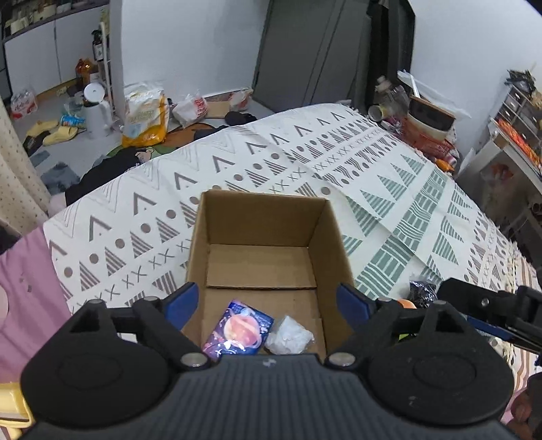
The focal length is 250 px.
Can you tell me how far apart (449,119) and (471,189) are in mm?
473

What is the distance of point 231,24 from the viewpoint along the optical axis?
1090 mm

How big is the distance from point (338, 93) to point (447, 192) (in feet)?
2.986

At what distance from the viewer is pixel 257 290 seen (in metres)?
0.301

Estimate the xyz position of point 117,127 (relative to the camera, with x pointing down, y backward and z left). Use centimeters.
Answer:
(-53.7, -112.2, 82.2)

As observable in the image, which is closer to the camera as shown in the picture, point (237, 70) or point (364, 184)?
point (364, 184)

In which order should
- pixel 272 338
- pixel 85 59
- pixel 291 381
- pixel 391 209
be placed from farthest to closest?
pixel 85 59 → pixel 391 209 → pixel 272 338 → pixel 291 381

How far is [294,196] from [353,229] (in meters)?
0.157

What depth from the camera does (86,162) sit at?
96.3cm

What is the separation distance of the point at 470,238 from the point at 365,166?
0.994 feet

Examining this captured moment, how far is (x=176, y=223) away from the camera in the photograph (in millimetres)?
352

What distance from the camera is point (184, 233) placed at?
34.6 cm

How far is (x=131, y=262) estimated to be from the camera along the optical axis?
0.301 meters

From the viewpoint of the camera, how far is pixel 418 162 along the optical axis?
59.1cm

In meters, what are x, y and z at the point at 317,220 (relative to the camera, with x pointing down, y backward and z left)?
(-0.006, -0.315, -0.062)

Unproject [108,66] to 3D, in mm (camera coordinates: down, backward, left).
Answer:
(-884, -980, 887)

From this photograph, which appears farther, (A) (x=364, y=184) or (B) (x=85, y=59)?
(B) (x=85, y=59)

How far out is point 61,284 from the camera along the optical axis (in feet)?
0.819

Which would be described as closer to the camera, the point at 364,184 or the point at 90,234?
the point at 90,234

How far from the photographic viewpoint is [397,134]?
71.5cm

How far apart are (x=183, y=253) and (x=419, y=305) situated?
1.090 ft

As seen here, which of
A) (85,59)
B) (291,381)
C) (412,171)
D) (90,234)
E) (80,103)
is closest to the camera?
(291,381)

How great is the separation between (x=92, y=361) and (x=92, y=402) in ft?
0.052
